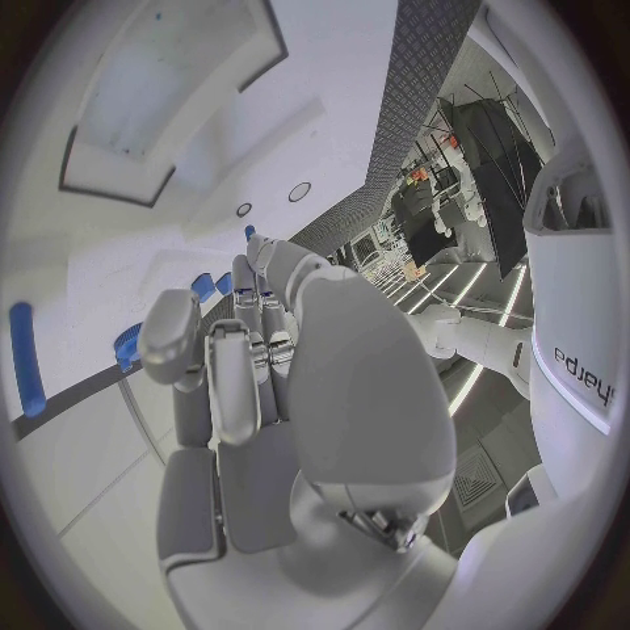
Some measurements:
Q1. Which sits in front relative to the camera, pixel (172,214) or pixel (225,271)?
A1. pixel (172,214)

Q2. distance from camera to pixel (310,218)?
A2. 22.5 centimetres

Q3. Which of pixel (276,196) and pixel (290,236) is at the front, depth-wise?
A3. pixel (276,196)

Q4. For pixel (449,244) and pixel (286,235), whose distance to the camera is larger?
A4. pixel (449,244)

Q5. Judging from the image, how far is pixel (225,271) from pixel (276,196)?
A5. 9.9 centimetres

